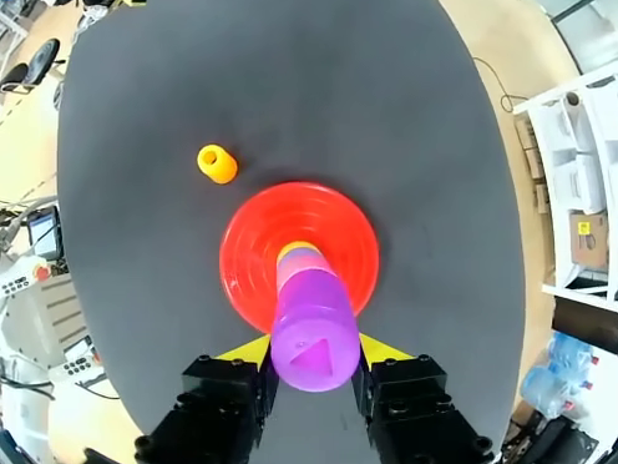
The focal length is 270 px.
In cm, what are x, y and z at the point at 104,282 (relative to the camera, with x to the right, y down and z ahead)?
(-27.8, 6.4, 27.2)

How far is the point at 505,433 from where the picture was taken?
33.4cm

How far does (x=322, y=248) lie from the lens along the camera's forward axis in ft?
0.881

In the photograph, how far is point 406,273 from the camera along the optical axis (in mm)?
299

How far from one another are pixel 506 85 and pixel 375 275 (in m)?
1.660

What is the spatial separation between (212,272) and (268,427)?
232 millimetres

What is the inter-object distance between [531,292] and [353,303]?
1516 millimetres

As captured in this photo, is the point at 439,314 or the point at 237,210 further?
the point at 439,314

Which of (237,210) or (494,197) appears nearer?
(237,210)

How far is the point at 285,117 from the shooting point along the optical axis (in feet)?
0.931

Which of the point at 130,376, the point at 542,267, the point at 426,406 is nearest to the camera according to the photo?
the point at 426,406

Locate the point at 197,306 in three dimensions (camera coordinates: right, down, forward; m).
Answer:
(-0.132, 0.086, 0.283)

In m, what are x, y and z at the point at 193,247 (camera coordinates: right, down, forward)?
(-0.132, 0.017, 0.281)

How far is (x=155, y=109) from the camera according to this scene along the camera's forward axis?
10.64 inches

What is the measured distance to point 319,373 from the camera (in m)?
0.072

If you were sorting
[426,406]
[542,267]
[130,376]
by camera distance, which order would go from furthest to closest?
[542,267]
[130,376]
[426,406]

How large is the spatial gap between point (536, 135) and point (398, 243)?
1.449 m

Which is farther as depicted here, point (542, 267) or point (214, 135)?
point (542, 267)

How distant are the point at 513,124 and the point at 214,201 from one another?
1611mm

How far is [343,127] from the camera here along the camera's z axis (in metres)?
0.289

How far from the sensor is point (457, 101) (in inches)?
11.73

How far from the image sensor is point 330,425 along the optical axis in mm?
298

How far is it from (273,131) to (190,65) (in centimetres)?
15.9
